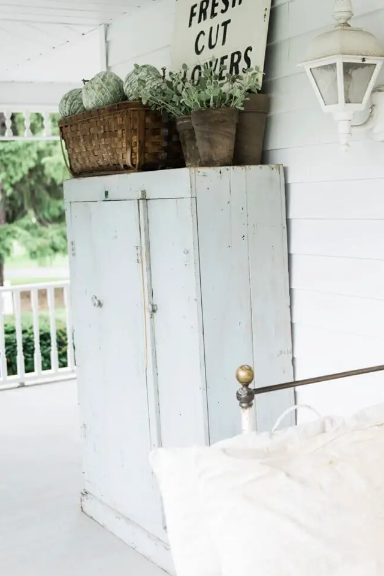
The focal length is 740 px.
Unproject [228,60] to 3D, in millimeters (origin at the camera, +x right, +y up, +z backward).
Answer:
(141, 876, -2850)

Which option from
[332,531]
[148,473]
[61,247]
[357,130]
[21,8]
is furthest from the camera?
[61,247]

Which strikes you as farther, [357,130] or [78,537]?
[78,537]

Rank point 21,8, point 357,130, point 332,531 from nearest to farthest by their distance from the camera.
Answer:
point 332,531 → point 357,130 → point 21,8

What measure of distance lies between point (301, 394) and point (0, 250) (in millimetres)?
8091

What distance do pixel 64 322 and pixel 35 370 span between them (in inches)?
99.0

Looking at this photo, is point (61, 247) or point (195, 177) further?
point (61, 247)

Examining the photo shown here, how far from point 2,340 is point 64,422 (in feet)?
4.02

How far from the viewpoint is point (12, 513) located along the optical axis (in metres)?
3.44

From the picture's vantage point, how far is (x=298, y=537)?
61.0 inches

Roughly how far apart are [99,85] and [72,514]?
1902mm

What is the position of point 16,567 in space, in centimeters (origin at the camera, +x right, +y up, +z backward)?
(-68, -109, -291)

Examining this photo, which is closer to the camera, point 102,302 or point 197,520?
point 197,520

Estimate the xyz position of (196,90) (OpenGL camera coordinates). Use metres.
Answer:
(0.01, 0.69, -2.60)

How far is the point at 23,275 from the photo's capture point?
11374 millimetres

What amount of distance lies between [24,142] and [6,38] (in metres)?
5.44

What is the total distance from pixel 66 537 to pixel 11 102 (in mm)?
3655

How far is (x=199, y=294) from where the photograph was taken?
256cm

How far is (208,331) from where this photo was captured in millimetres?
2575

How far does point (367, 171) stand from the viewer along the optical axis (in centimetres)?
236

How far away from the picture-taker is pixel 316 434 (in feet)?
5.94

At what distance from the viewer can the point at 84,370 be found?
10.9ft

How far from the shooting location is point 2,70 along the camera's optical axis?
519 cm
